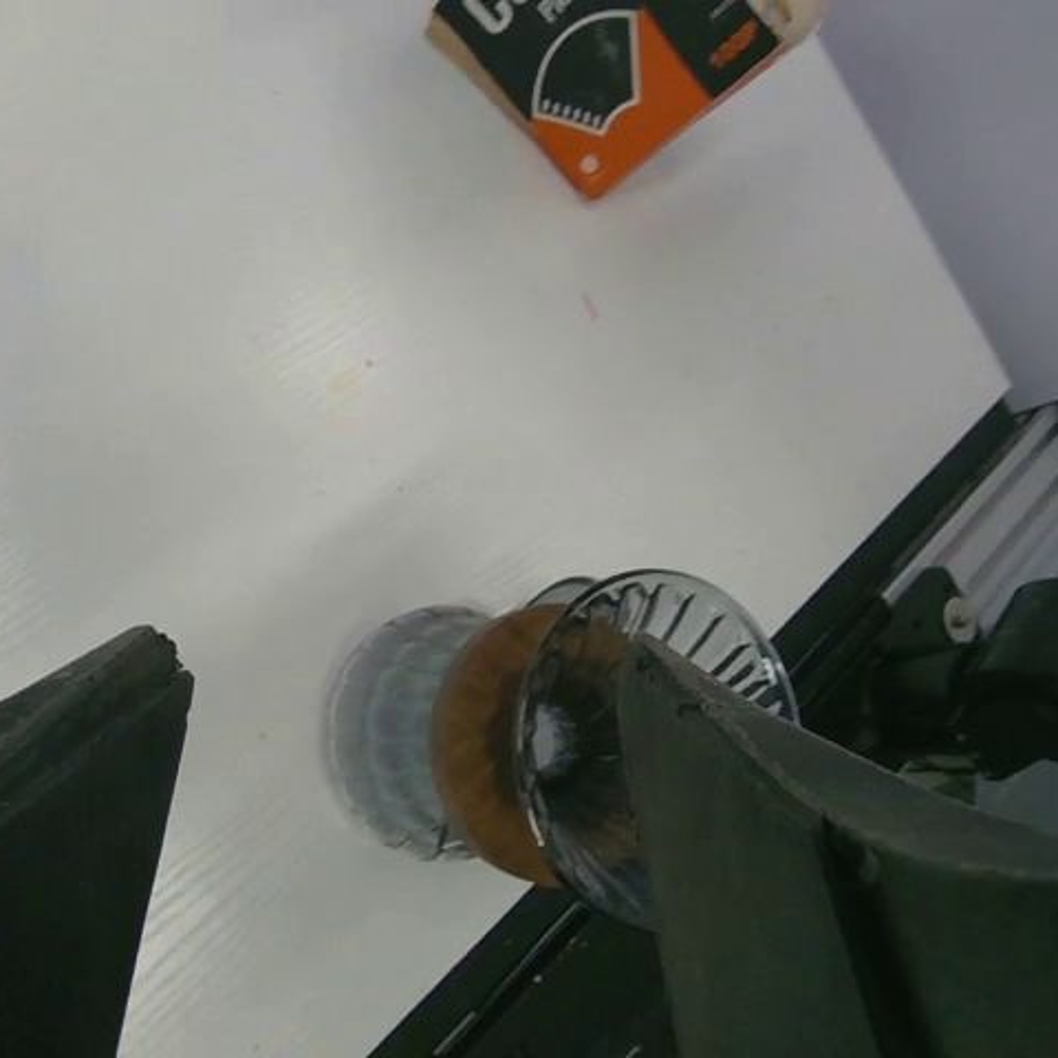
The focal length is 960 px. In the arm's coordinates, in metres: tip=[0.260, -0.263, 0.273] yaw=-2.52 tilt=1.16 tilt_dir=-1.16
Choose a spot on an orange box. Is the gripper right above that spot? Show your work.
Orange box: pixel (605, 71)
Where the gripper would land: (130, 712)
Offset right in the image ≈ 0.191 m
Offset up in the image ≈ 0.313 m
Image right, in the arm's axes = (cos(yaw), sin(yaw)) = (cos(-2.52), sin(-2.52)) = (-0.813, -0.582)
Image up, in the arm's axes = (-sin(yaw), cos(yaw)) = (0.582, -0.813)
Move = offset right × image right + offset up × image up = 0.191 × (-0.813, -0.582) + 0.313 × (0.582, -0.813) = (0.027, -0.366) m
New position = tip + move = (0.260, -0.263) + (0.027, -0.366) = (0.287, -0.629) m
Distance to move = √(0.027² + (-0.366)²) = 0.367 m
Lined up (within 0.02 m)? 0.367 ≥ 0.02, so no
